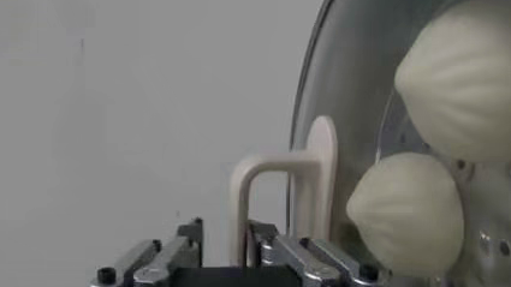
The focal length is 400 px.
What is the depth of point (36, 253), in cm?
54.2
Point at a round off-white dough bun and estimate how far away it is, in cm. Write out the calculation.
Location: (405, 207)
Opposite edges: (366, 243), (456, 191)
Span in the image = √((456 − 366)² + (243 − 191)²) = 104 px
Physical span ≈ 5.9 cm
Depth = focal length × physical span ÷ span in the image = 400 × 5.9 ÷ 104 = 22.7 cm
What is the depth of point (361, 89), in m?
0.292
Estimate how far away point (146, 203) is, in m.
0.540
